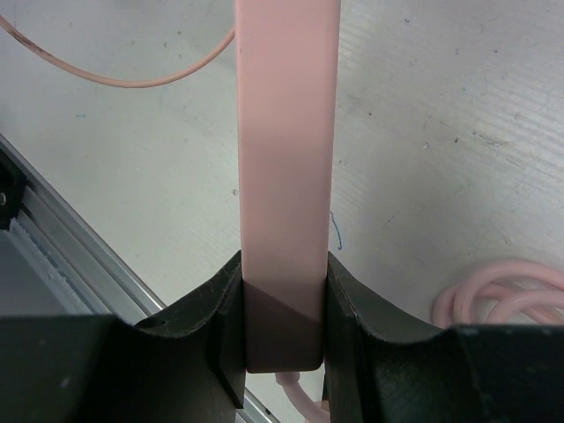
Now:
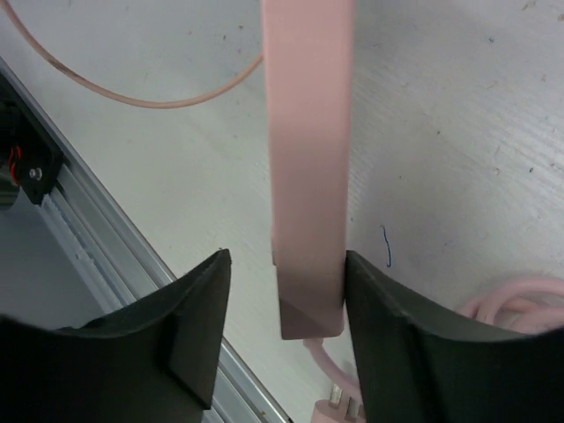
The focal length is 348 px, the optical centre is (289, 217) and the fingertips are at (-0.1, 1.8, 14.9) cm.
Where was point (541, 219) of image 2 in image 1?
[470, 186]
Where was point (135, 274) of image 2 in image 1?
[107, 286]
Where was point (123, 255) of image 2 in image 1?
[94, 269]
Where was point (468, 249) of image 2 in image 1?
[409, 224]
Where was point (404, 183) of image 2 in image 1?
[346, 167]
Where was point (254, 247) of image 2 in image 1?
[214, 245]
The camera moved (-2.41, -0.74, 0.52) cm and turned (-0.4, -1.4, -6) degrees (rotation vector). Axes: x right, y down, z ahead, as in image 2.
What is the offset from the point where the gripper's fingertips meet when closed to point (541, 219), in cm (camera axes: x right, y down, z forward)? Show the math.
Same point in image 1: (470, 186)
Lens distortion: small
Without the rotation = (470, 186) rotated by (0.4, 1.4, 6) degrees = (483, 203)
Shift in x = 483 - 541 = -58 px
Pixels from centre = 483 - 289 = 194 px
Depth = (focal length * move right - pixels from centre * move ahead) / shift = (348 * (-2.41) - 194 * 0.52) / (-58) = (-838.68 - 100.88) / (-58) = -939.56 / (-58) = 16.2 cm
Right of the camera: about 11.9 cm
Down from the camera: about 0.1 cm
Offset = (right, down, depth) - fingertips = (11.9, 0.1, 16.2) - (-0.1, 1.8, 14.9) = (12.0, -1.7, 1.3) cm
If I closed now, would that point be between the fingertips? no
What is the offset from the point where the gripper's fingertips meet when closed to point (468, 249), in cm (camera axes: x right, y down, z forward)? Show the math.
Same point in image 1: (409, 224)
Lens distortion: small
Without the rotation = (409, 224) rotated by (0.4, 1.4, 6) degrees = (417, 235)
Shift in x = 417 - 468 = -51 px
Pixels from centre = 417 - 289 = 128 px
Depth = (focal length * move right - pixels from centre * move ahead) / shift = (348 * (-2.41) - 128 * 0.52) / (-51) = (-838.68 - 66.56) / (-51) = -905.24 / (-51) = 17.7 cm
Right of the camera: about 9.2 cm
Down from the camera: about 1.7 cm
Offset = (right, down, depth) - fingertips = (9.2, 1.7, 17.7) - (-0.1, 1.8, 14.9) = (9.3, -0.1, 2.8) cm
If I closed now, would that point be between the fingertips? no
